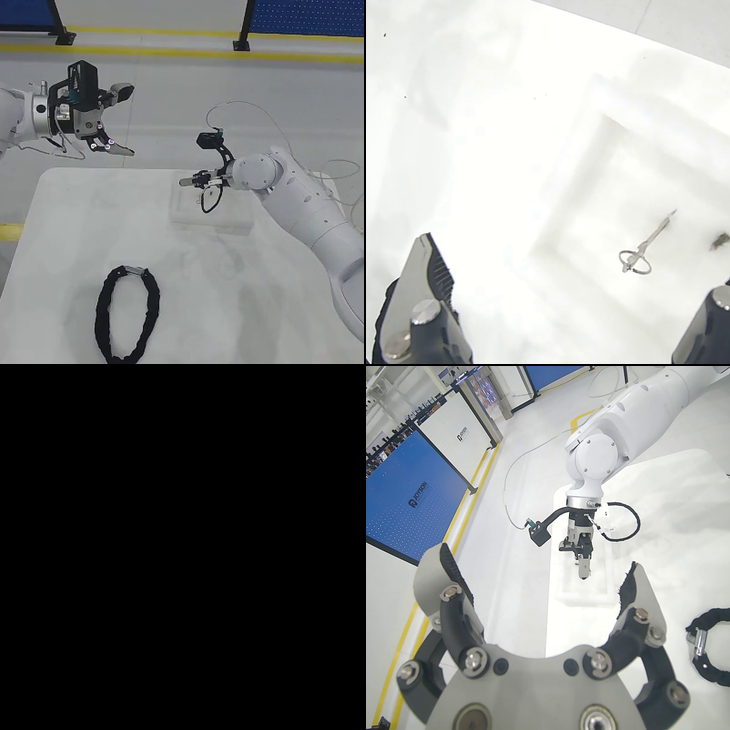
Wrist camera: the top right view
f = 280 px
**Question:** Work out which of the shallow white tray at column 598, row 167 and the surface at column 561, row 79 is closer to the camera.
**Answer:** The shallow white tray at column 598, row 167

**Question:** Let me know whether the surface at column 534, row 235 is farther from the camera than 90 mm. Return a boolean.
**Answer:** True

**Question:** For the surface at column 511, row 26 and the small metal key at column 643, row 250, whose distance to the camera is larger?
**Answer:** The surface at column 511, row 26

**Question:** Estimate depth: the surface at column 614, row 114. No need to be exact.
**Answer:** 183 mm

